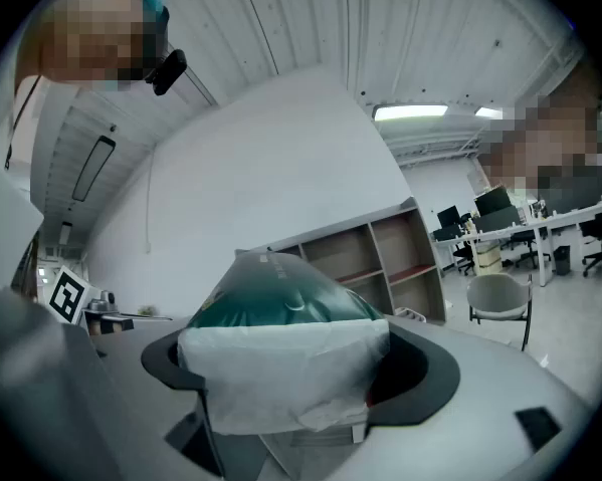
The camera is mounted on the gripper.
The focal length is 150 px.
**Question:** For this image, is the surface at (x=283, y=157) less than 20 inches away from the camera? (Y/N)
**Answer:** N

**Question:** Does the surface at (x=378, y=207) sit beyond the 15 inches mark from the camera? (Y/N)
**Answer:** Y

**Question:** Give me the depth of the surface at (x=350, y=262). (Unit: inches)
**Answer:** 28.7 inches

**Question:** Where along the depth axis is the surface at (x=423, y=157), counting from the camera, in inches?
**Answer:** 103.5 inches

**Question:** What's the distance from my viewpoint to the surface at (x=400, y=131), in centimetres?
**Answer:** 199.2 centimetres

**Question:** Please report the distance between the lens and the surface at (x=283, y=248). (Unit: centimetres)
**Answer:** 67.6 centimetres

